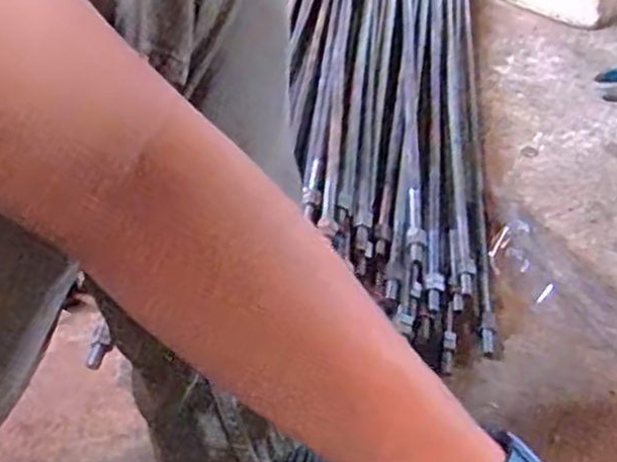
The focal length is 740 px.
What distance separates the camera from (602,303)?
74.5cm

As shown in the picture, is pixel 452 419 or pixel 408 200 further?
pixel 408 200

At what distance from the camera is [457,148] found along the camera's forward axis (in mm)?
905

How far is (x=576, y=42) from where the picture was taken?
1103 mm

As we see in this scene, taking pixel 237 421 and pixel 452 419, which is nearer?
pixel 452 419

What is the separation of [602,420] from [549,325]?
4.49 inches

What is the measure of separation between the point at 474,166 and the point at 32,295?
0.65m

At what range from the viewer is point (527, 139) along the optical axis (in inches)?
37.62

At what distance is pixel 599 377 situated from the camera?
69.3 centimetres

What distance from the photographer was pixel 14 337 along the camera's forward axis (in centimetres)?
35.3

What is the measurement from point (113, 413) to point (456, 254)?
360mm

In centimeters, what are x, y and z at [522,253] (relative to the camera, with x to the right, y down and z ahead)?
(23.3, 2.4, 79.1)

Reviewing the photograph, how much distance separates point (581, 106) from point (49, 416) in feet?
2.47

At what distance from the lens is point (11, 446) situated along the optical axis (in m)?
0.67

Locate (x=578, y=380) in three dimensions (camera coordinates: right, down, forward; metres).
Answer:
(0.262, 0.145, 0.693)

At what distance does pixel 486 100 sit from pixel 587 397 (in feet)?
1.62

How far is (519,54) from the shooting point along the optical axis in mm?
1078

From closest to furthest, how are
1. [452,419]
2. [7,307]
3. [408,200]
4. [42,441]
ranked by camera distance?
[452,419] → [7,307] → [42,441] → [408,200]

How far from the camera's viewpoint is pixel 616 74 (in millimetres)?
1029

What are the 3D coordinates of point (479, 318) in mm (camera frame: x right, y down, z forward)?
(171, 88, 724)

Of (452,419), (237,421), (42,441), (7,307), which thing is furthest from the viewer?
(42,441)

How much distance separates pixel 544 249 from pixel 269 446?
1.386 ft
